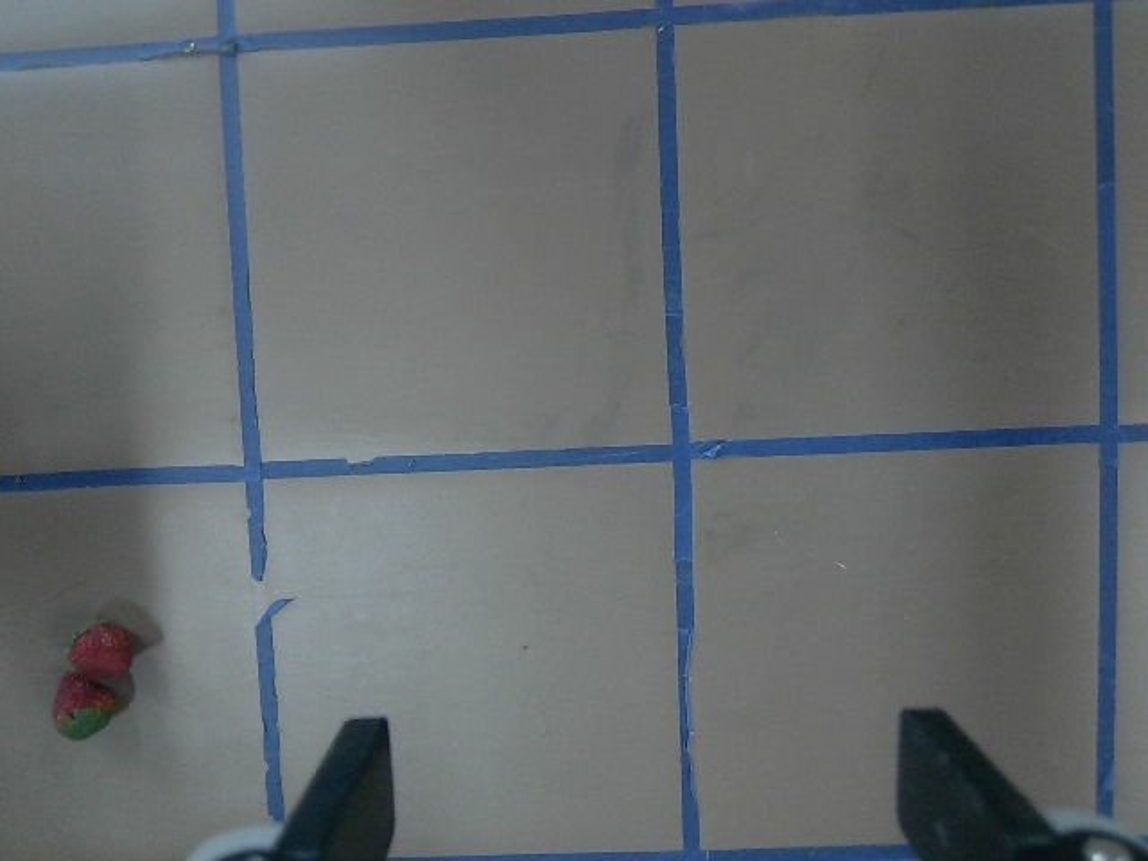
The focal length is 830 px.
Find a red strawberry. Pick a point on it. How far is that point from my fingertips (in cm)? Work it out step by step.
Where the fingertips would meet: at (639, 733), depth ≈ 16.0 cm
Red strawberry: at (85, 704), depth ≈ 46.4 cm
Ahead = object depth - fingertip depth = 46.4 - 16.0 = 30.4 cm
Right of the fingertips ≈ -28.7 cm
Down from the fingertips ≈ 9.4 cm
Straight-line distance = √(ahead² + right² + down²) = √(30.4² + (-28.7)² + 9.4²) = 42.9 cm
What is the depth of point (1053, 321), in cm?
45.8
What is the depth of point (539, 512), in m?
0.474
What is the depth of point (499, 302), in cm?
46.6
